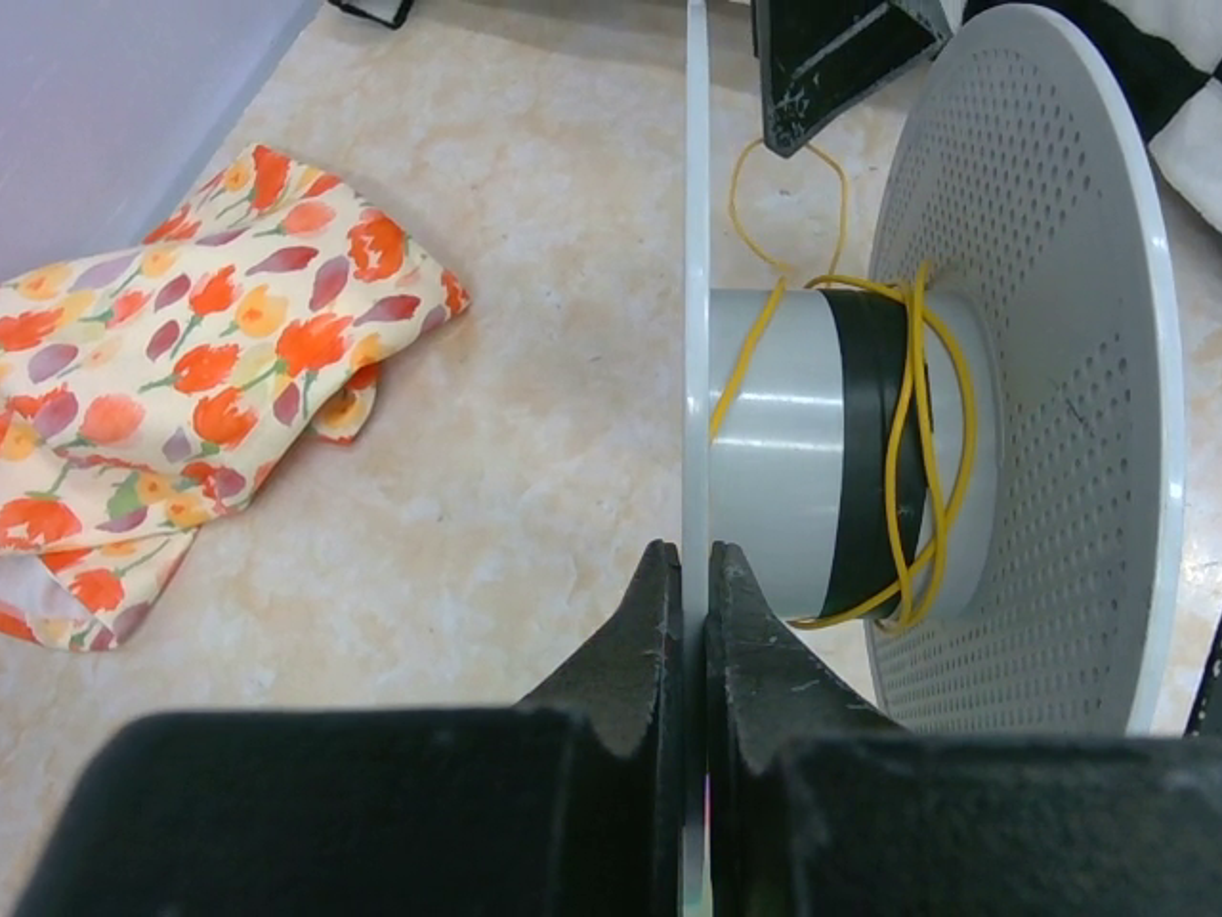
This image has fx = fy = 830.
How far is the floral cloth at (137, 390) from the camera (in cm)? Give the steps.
Real size ~ 17.8 cm
Edge pixels: (32, 272), (241, 507)
Apparent size = sqrt((241 - 32)**2 + (507 - 272)**2) = 314 px
Depth = focal length * real size / apparent size = 830 * 17.8 / 314 = 47.1 cm
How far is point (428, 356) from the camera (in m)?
0.514
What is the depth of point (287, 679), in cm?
46.2
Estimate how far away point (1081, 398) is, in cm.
12.9
